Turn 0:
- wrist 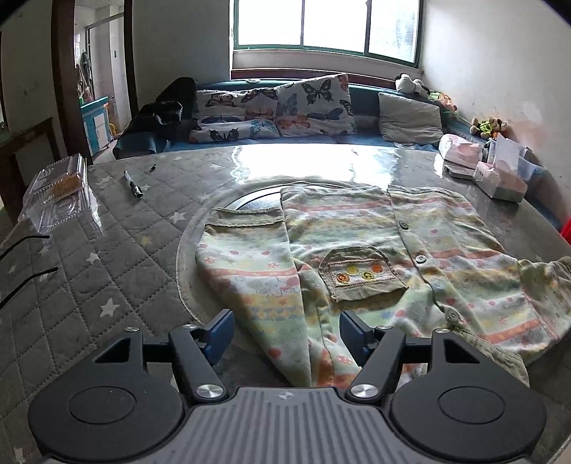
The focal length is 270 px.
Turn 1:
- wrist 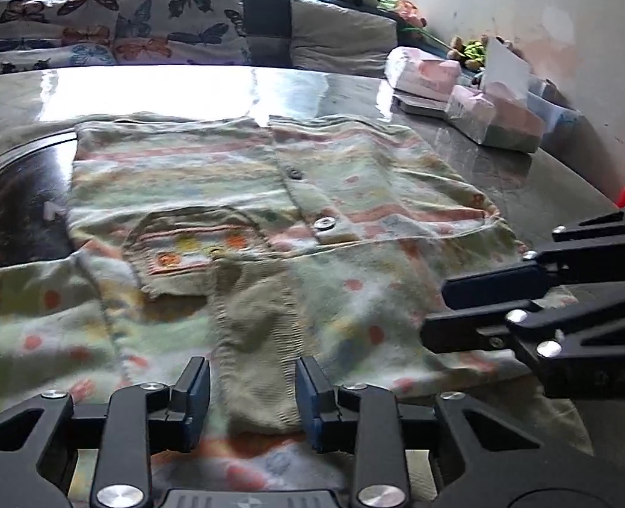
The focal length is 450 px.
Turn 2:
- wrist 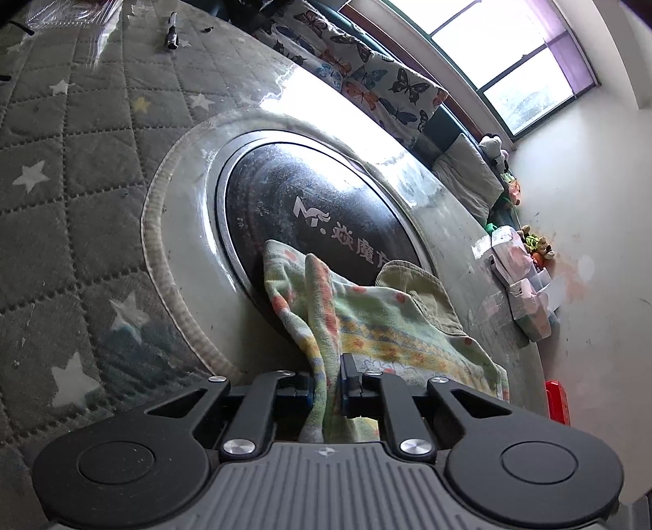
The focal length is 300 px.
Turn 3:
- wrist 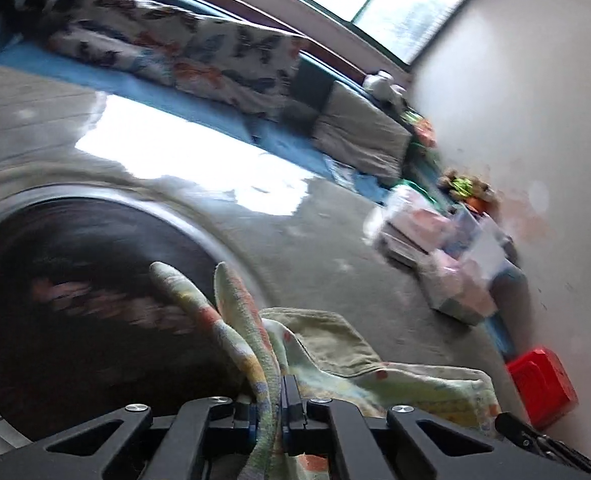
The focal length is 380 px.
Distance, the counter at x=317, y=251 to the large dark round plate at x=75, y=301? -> 11.3 inches
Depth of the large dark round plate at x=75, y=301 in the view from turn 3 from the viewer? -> 8.6 inches
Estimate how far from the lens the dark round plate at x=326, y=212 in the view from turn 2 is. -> 10.5 inches
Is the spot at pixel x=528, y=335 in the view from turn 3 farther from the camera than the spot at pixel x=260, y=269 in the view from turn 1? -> yep
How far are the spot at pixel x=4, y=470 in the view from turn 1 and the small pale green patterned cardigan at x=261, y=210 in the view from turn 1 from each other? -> 9.6 inches
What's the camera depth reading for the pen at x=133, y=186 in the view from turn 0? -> 15.9 inches
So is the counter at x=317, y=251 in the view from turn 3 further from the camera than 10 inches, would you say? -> yep
